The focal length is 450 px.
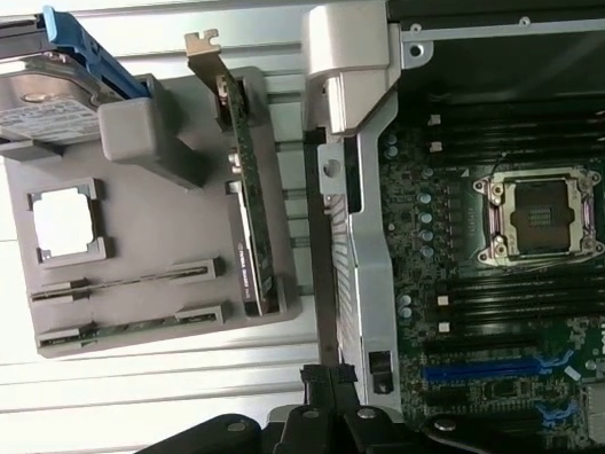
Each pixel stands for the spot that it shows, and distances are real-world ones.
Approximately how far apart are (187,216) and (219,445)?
28.7cm

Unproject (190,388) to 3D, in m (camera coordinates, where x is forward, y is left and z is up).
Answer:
(0.371, 0.093, -0.134)

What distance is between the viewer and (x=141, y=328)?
353 millimetres

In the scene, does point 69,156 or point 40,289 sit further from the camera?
point 69,156

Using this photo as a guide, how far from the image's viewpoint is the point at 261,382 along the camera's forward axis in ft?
1.22

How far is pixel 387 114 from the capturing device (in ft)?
0.73

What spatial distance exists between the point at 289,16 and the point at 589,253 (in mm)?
311

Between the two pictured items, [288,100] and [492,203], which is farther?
[288,100]

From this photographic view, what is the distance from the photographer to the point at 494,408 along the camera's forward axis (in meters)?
0.35

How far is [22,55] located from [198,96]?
15.6 centimetres

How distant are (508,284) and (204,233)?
0.802 ft

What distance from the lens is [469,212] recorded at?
13.89 inches

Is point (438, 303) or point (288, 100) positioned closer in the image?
point (438, 303)

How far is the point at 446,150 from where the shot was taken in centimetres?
35.1

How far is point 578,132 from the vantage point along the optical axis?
1.158 feet

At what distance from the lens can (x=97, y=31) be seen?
1.248ft

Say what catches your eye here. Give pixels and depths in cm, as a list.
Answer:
- processor socket [537, 216]: 35.2 cm

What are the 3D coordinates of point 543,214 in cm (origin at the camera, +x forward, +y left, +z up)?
(35.2, -19.0, 0.9)
